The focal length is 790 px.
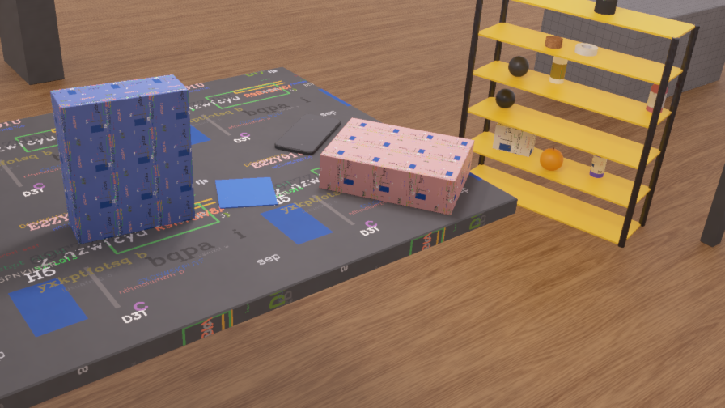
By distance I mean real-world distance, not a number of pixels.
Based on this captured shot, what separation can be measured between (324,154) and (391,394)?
2.601 feet

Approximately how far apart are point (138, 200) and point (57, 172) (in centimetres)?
24.1

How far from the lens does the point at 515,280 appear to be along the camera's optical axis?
2.253 m

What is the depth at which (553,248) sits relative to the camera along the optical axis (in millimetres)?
2412

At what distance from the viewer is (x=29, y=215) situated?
113.8cm

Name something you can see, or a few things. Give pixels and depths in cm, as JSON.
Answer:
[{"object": "box", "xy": [396, 165], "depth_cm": 121.4}, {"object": "phone", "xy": [307, 134], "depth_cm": 141.4}, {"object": "tile", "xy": [245, 193], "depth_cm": 122.9}]

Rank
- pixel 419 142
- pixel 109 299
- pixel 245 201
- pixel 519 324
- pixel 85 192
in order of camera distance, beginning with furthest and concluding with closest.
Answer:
pixel 519 324 > pixel 419 142 > pixel 245 201 > pixel 85 192 > pixel 109 299

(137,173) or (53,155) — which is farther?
(53,155)

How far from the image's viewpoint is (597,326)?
6.855 ft

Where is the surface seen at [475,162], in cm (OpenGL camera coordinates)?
(41.4, 15.3, -289.9)

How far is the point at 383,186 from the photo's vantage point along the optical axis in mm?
1223

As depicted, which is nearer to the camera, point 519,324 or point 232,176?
point 232,176

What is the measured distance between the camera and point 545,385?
6.163 feet

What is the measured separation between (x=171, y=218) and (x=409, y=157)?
374 millimetres

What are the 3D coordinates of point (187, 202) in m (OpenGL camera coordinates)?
(-0.252, 0.002, -1.137)

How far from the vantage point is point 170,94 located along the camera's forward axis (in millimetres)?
1047

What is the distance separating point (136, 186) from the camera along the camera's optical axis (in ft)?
3.556

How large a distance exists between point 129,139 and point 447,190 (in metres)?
0.465
